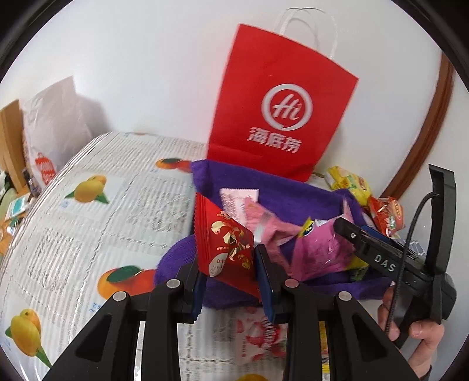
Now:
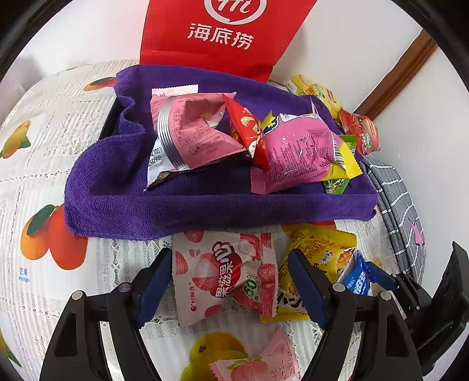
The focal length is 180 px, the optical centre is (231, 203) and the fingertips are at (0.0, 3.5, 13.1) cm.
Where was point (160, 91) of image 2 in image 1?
[228, 191]
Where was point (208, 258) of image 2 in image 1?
[257, 325]
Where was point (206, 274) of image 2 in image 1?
[255, 334]
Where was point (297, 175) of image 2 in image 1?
[326, 266]
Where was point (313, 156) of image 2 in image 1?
[338, 251]
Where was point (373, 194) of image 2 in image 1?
[387, 277]
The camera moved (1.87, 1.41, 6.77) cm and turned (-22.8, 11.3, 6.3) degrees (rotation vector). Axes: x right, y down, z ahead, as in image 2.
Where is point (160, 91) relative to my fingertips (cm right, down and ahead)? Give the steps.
In image 1: (228, 191)
Lens distortion: too large to triangulate
Depth by eye ≈ 16.5 cm
Right of the camera ≈ -8.1 cm
Down from the camera ≈ -12.9 cm
Offset = (right, down, depth) − fingertips = (-8.1, -12.9, 16.5) − (0.0, 3.5, 13.1) = (-8.1, -16.4, 3.4) cm
If I closed now, would that point be between the fingertips? no
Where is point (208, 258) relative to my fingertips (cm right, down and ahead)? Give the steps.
In image 1: (257, 325)
Lens distortion: too large to triangulate
Depth by eye ≈ 11.8 cm
Right of the camera ≈ -1.6 cm
Down from the camera ≈ 3.8 cm
Offset = (right, down, depth) − fingertips = (-1.6, 3.8, 11.8) − (0.0, 3.5, 13.1) = (-1.6, 0.3, -1.3) cm
If I closed now, would that point be between the fingertips? yes
